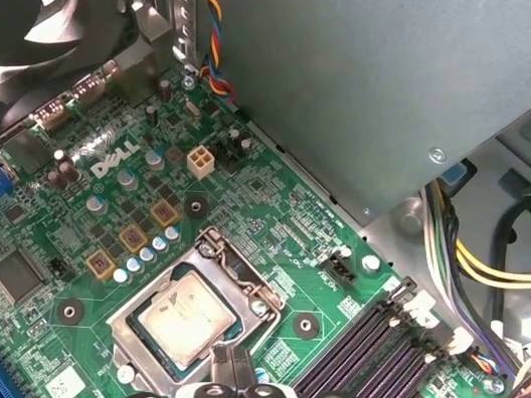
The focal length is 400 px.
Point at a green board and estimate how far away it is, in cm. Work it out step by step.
Pixel: (270, 212)
Edge pixels: (23, 388), (272, 148)
Apparent span = √((272 − 23)² + (388 − 148)²) = 346 px
Actual span ≈ 16.0 cm
Distance from the camera = focal length × actual span ÷ apparent span = 400 × 16.0 ÷ 346 = 18.5 cm
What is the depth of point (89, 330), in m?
0.176
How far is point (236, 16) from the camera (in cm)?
17.0
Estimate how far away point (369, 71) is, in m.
0.133
